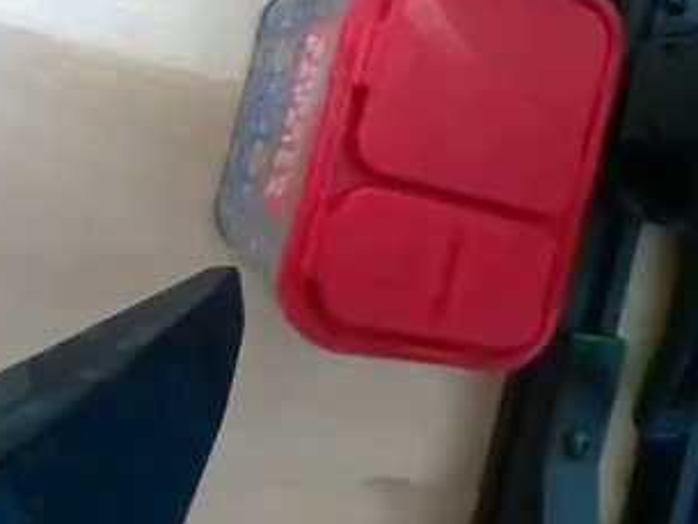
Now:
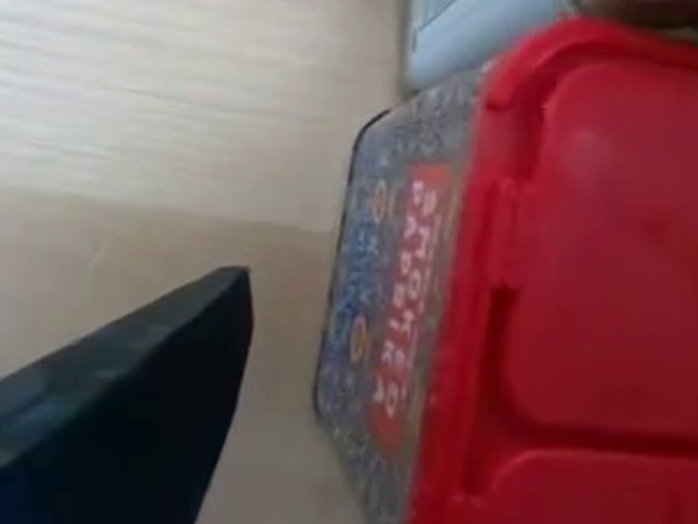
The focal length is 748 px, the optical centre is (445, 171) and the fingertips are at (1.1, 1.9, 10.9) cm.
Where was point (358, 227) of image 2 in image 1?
[261, 76]
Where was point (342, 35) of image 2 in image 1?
out of view
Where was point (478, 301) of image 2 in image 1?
[344, 93]
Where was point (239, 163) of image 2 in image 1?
[169, 20]
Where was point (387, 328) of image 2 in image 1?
[280, 142]
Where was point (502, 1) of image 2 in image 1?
out of view
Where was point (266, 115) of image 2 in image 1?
out of view
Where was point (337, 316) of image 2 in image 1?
[240, 147]
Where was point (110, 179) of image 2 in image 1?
[60, 21]
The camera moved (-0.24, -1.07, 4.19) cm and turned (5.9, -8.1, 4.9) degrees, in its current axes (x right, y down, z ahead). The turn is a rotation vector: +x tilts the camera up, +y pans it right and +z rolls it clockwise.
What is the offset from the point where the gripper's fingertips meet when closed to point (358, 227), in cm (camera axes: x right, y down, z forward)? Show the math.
In image 1: (261, 76)
Lens distortion: small
Corrected for the turn = (261, 76) rotated by (-5.9, 8.1, -4.9) degrees = (367, 166)
Parallax in y = 166 - 227 = -61 px
Pixels from centre = 166 - 171 = -5 px
Depth = (focal length * move down - pixels from centre * move ahead) / parallax = (748 * (-1.07) - (-5) * 4.19) / (-61) = (-800.36 - (-20.95)) / (-61) = -779.41 / (-61) = 12.8 cm
Right of the camera = (x - centre x) * depth / focal length = (358 - 445) * 12.8 / 748 = -1.5 cm
Down from the camera = (y - centre y) * depth / focal length = (227 - 171) * 12.8 / 748 = 1.0 cm
Offset = (right, down, depth) - fingertips = (-1.5, 1.0, 12.8) - (1.1, 1.9, 10.9) = (-2.6, -0.9, 1.9) cm
Between the fingers? no
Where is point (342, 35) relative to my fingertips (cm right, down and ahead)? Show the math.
In image 1: out of view, so can't triangulate
Depth by eye ≈ 14.3 cm
Right of the camera = (x - centre x) * depth / focal length = (342 - 445) * 14.3 / 748 = -2.0 cm
Down from the camera = (y - centre y) * depth / focal length = (35 - 171) * 14.3 / 748 = -2.6 cm
Offset = (right, down, depth) - fingertips = (-2.0, -2.6, 14.3) - (1.1, 1.9, 10.9) = (-3.1, -4.5, 3.4) cm
Between the fingers? no
